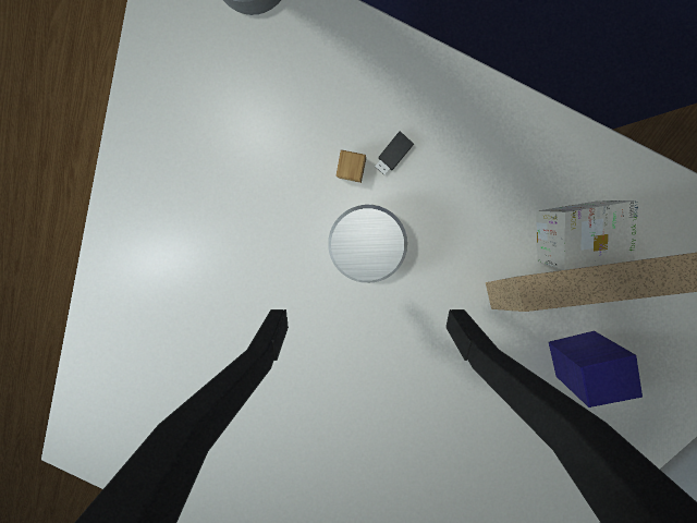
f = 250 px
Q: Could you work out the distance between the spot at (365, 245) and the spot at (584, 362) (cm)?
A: 25.7cm
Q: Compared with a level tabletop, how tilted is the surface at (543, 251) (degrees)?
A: 90°
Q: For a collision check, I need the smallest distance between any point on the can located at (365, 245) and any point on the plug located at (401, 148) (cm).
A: 3.3cm
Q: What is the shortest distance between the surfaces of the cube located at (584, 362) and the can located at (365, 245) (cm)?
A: 20.8cm
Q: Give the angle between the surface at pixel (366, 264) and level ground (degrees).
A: 0°
